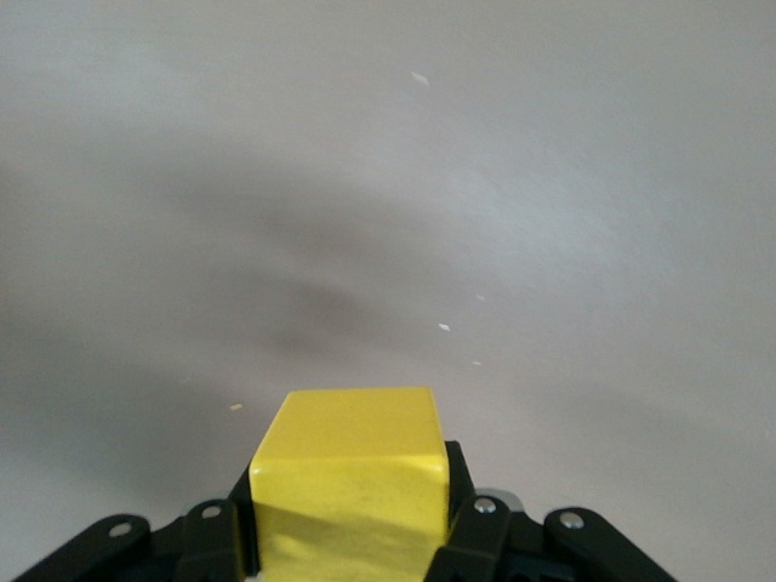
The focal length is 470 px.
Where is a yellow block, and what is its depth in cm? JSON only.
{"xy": [352, 473], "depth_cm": 11.6}
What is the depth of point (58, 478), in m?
0.380
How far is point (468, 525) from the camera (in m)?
0.107
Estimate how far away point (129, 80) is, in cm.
31.9
